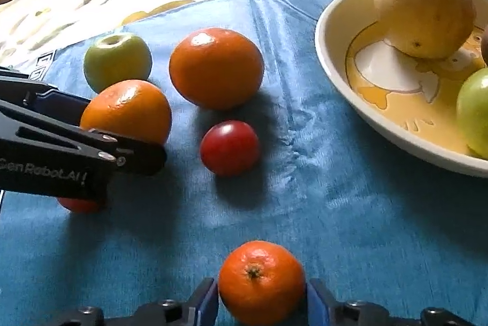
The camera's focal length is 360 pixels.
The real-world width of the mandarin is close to 3.3 cm.
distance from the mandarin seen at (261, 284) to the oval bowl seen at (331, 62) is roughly 13.6 cm
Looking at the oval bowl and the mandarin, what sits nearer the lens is the mandarin.
